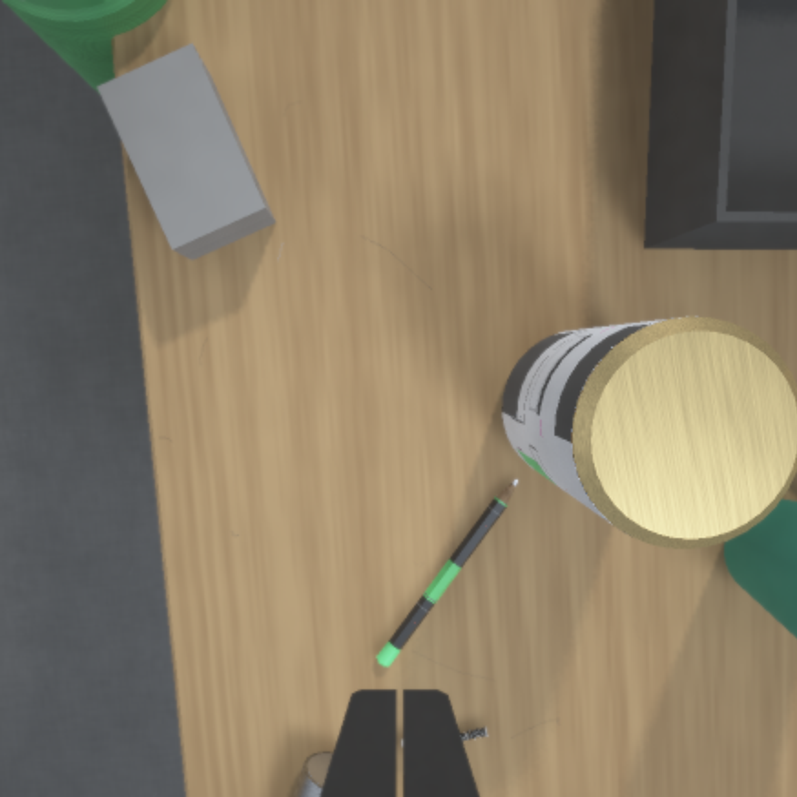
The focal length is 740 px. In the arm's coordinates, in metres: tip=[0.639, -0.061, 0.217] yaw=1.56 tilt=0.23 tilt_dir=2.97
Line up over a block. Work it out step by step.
Block: at (186, 154)
Spot straight below the gripper: (379, 460)
Gap right in the picture: about -0.072 m
Gap up in the picture: about 0.122 m
Picture right, in the arm's axes = (cos(yaw), sin(yaw)) = (cos(1.56), sin(1.56)) = (0.011, 1.000)
Picture up, in the arm's axes = (-sin(yaw), cos(yaw)) = (-1.000, 0.011)
Move = gap right * picture right + gap up * picture up = -0.072 * (0.011, 1.000) + 0.122 * (-1.000, 0.011) = (-0.123, -0.071) m
Target = tip + move = (0.639, -0.061) + (-0.123, -0.071) = (0.516, -0.132) m
Length of the move = sqrt((-0.123)^2 + (-0.071)^2) = 0.142 m
Lined up before moving (within 0.02 m)? 0.142 >= 0.02, so no
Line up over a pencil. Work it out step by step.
Pencil: at (445, 577)
Spot straight below the gripper: (379, 460)
Gap right in the picture: about 0.030 m
Gap up in the picture: about -0.051 m
Picture right, in the arm's axes = (cos(yaw), sin(yaw)) = (cos(1.56), sin(1.56)) = (0.011, 1.000)
Picture up, in the arm's axes = (-sin(yaw), cos(yaw)) = (-1.000, 0.011)
Move = gap right * picture right + gap up * picture up = 0.030 * (0.011, 1.000) + (-0.051) * (-1.000, 0.011) = (0.051, 0.029) m
Target = tip + move = (0.639, -0.061) + (0.051, 0.029) = (0.690, -0.032) m
Length of the move = sqrt(0.051^2 + 0.029^2) = 0.059 m
Lined up before moving (within 0.02 m)? 0.059 >= 0.02, so no
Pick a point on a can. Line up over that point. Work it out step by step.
Can: at (661, 425)
Spot straight below the gripper: (379, 460)
Gap right in the picture: about 0.077 m
Gap up in the picture: about 0.027 m
Picture right, in the arm's axes = (cos(yaw), sin(yaw)) = (cos(1.56), sin(1.56)) = (0.011, 1.000)
Picture up, in the arm's axes = (-sin(yaw), cos(yaw)) = (-1.000, 0.011)
Move = gap right * picture right + gap up * picture up = 0.077 * (0.011, 1.000) + 0.027 * (-1.000, 0.011) = (-0.026, 0.077) m
Target = tip + move = (0.639, -0.061) + (-0.026, 0.077) = (0.613, 0.016) m
Length of the move = sqrt((-0.026)^2 + 0.077^2) = 0.081 m
Lined up before moving (within 0.02 m)? 0.081 >= 0.02, so no
